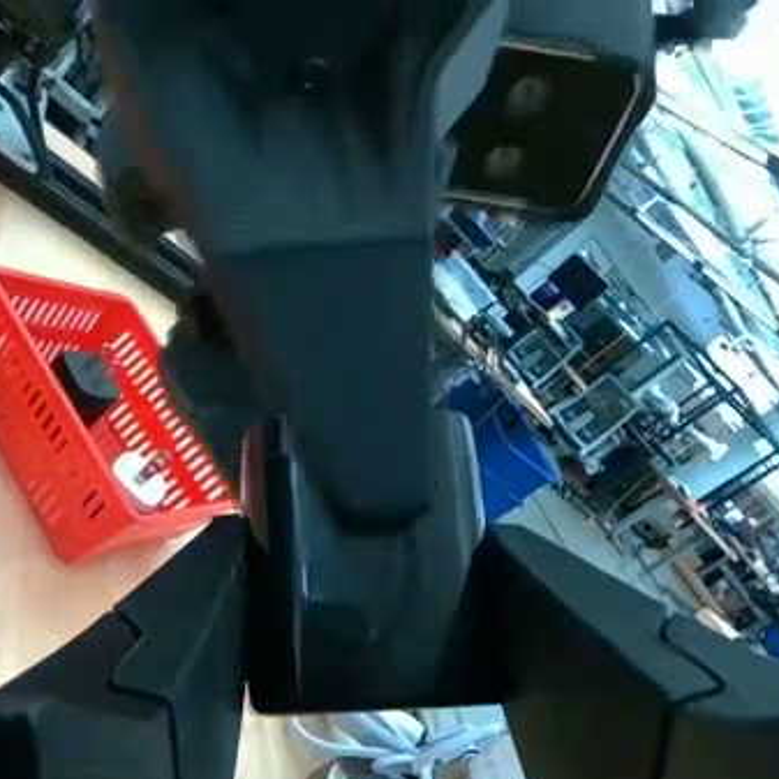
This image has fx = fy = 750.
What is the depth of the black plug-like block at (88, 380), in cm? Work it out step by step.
True size ~ 3.5 cm
Edge pixels: (71, 352), (106, 410)
Apparent size = sqrt((106 - 71)**2 + (410 - 352)**2) = 68 px
Depth = focal length * true size / apparent size = 750 * 3.5 / 68 = 38.6 cm
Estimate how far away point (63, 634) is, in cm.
32.4
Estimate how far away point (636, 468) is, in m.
4.752
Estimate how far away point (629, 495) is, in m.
4.774
